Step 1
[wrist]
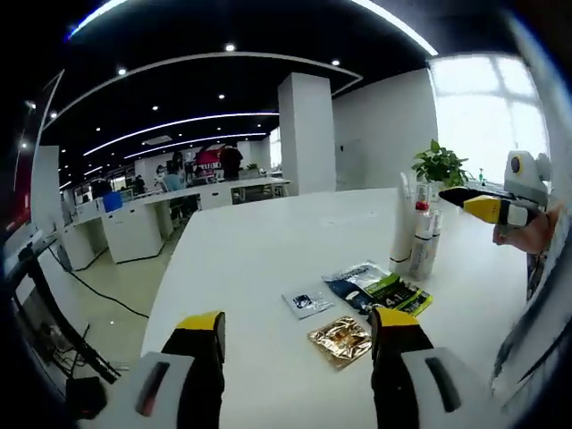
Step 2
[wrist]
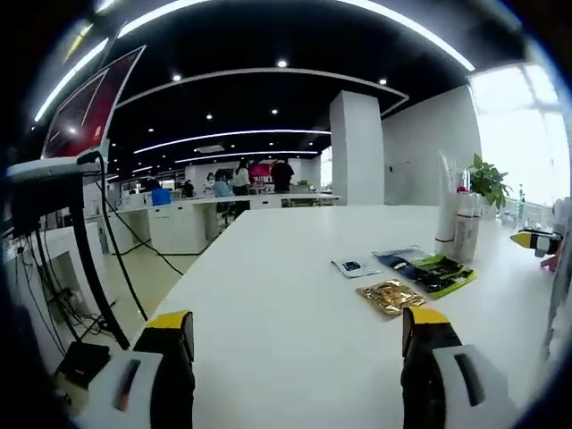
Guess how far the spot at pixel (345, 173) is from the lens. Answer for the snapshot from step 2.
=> 277.1 centimetres
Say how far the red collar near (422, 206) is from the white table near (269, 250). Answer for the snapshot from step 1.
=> 33.5 centimetres
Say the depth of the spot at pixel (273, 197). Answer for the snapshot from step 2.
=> 239.0 centimetres
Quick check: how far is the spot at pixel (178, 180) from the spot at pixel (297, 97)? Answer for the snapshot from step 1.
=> 252.3 centimetres
